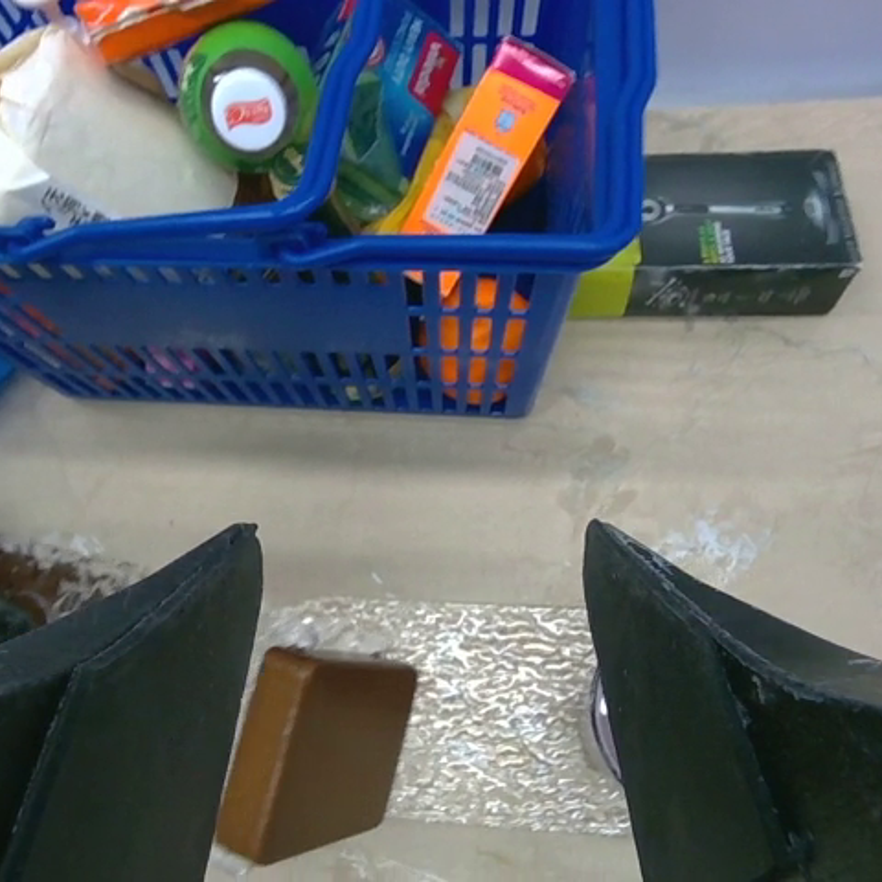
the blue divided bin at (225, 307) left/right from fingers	left: 0.098 m
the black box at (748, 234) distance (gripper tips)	0.398 m
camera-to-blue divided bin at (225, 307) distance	0.355 m
